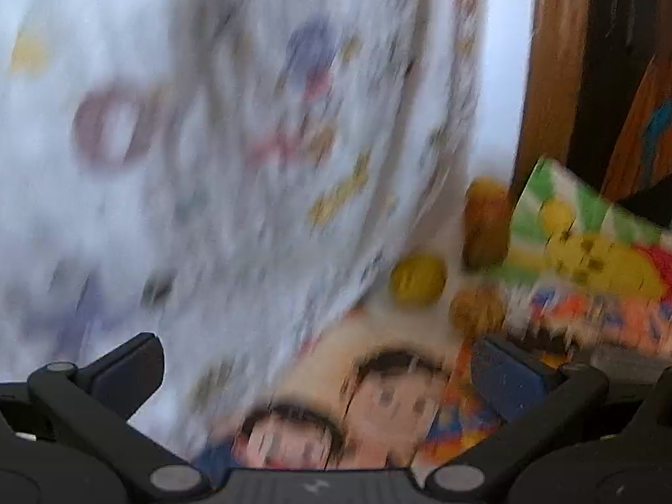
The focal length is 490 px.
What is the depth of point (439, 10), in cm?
40.8
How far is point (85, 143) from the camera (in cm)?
15.9
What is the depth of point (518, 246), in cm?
59.4
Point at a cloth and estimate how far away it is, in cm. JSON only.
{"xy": [134, 45], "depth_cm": 16.1}
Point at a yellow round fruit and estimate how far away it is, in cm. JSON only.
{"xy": [416, 281], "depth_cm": 45.7}
